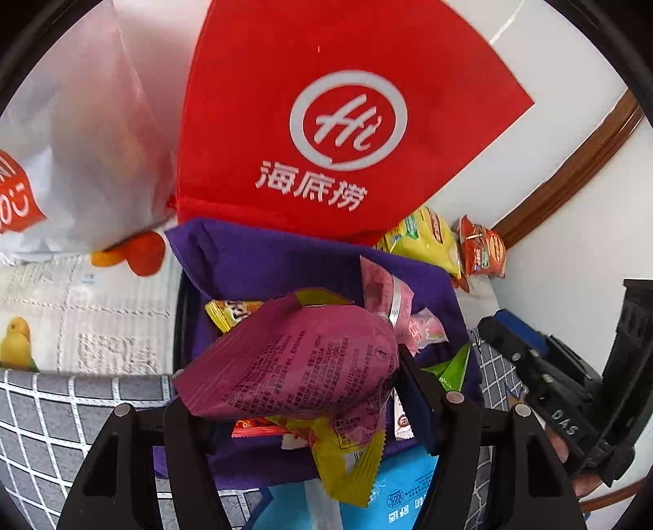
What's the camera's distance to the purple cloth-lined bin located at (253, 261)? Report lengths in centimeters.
23.2 centimetres
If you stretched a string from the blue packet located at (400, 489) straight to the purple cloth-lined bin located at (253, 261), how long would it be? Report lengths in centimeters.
23.8 centimetres
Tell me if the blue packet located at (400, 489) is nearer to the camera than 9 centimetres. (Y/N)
N
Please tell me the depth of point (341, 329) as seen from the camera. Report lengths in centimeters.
9.2 centimetres
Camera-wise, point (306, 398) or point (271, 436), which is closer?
point (306, 398)
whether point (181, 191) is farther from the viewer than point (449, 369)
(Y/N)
N
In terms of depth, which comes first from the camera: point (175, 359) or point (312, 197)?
point (175, 359)
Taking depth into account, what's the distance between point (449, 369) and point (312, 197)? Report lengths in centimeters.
21.6 centimetres
